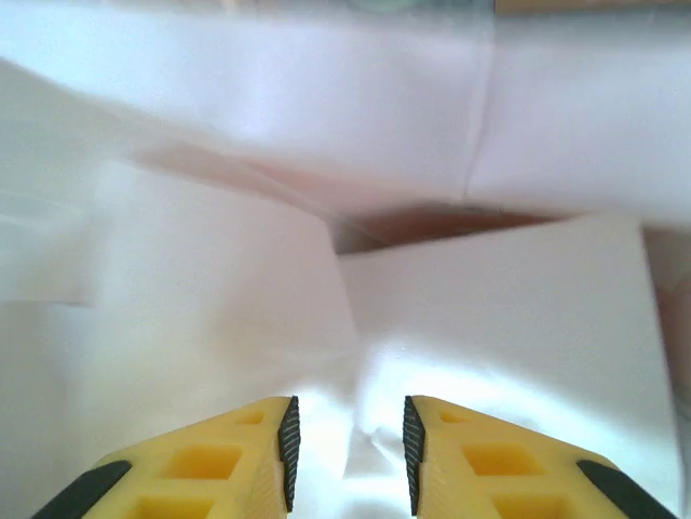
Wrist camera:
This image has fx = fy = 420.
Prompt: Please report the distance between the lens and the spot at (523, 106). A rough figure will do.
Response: 27 cm

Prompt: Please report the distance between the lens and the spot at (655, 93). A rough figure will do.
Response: 25 cm

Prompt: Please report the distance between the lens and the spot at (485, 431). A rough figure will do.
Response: 7 cm

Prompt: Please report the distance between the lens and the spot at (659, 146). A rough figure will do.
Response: 25 cm

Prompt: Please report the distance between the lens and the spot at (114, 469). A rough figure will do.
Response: 6 cm

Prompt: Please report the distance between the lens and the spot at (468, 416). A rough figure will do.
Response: 8 cm

